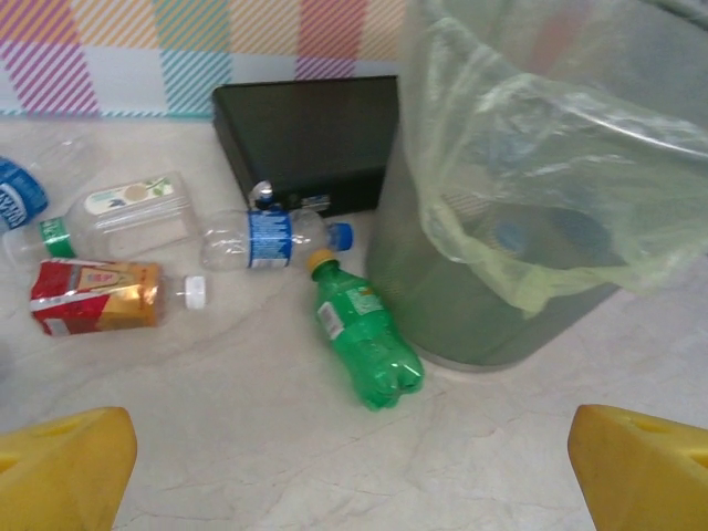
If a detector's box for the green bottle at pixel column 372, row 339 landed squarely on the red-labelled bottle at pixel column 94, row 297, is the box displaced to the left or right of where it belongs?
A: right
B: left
B: left
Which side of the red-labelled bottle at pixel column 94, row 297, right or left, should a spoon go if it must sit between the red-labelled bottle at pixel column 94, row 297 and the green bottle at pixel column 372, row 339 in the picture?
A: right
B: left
A: right
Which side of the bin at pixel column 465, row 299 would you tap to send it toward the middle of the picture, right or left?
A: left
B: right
B: right
